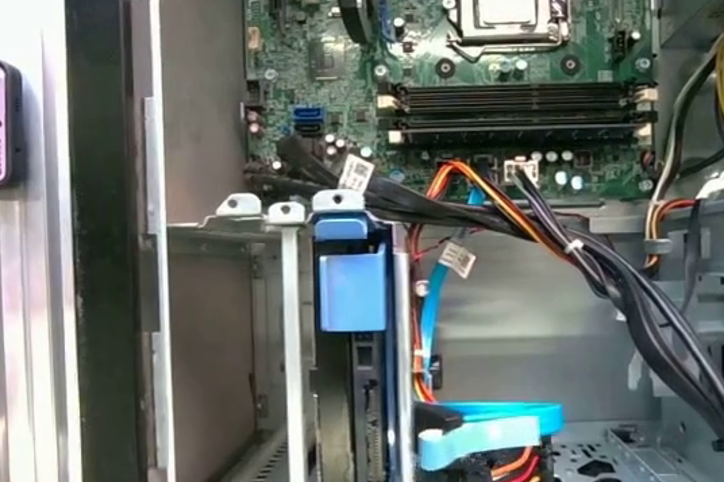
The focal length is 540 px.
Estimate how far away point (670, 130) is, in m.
0.317
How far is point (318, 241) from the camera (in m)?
0.184
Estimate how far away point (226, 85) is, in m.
0.292
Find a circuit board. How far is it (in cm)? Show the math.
Location: (305, 65)
Endpoints: (247, 70), (651, 70)
Apparent size = 651 - 247 = 404 px
True size ≈ 24.4 cm
Depth = focal length · true size / apparent size = 540 · 24.4 / 404 = 32.6 cm
